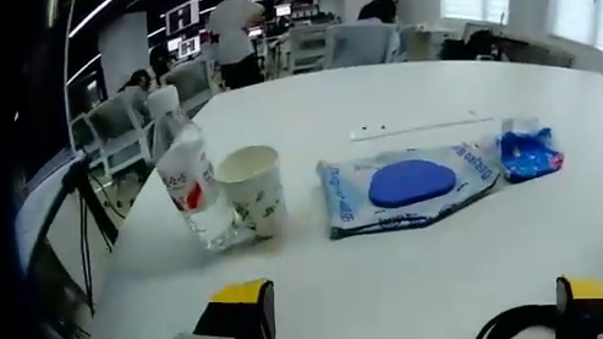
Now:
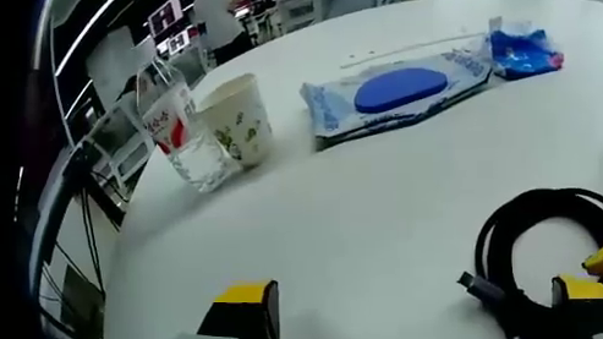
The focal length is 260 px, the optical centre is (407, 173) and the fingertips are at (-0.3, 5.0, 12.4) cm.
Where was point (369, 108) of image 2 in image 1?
[383, 202]
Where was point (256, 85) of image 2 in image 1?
[278, 166]
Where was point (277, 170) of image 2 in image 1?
[290, 249]
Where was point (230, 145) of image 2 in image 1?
[246, 216]
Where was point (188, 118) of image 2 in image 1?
[207, 183]
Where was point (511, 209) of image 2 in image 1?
[503, 320]
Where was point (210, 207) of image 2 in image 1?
[219, 271]
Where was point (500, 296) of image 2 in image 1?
out of view
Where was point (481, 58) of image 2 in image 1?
[490, 160]
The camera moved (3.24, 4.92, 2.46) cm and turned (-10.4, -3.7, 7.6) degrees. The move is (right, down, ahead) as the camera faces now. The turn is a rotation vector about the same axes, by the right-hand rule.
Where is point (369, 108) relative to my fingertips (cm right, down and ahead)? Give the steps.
Same point in image 1: (383, 202)
Lens distortion: small
Corrected for the turn = (383, 202) rotated by (10.4, 3.7, -7.6) degrees = (401, 157)
Shift in y = 157 − 108 = 49 px
Pixels from centre = 157 − 173 = -16 px
Depth = (focal length × move down − pixels from centre × move ahead) ÷ shift = (260 × 4.92 − (-16) × 2.46) ÷ 49 = (1279.2 − (-39.36)) ÷ 49 = 1318.56 ÷ 49 = 26.9 cm
Right of the camera ≈ -4.0 cm
Down from the camera ≈ -6.9 cm
Offset = (right, down, depth) − fingertips = (-4.0, -6.9, 26.9) − (-0.3, 5.0, 12.4) = (-3.7, -11.9, 14.5) cm
Between the fingers? no
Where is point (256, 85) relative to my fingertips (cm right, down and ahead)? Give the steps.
Same point in image 1: (278, 166)
Lens distortion: too large to triangulate
Estimated depth ≈ 20.2 cm
Right of the camera ≈ -14.1 cm
Down from the camera ≈ -8.2 cm
Offset = (right, down, depth) − fingertips = (-14.1, -8.2, 20.2) − (-0.3, 5.0, 12.4) = (-13.8, -13.2, 7.8) cm
Between the fingers? no
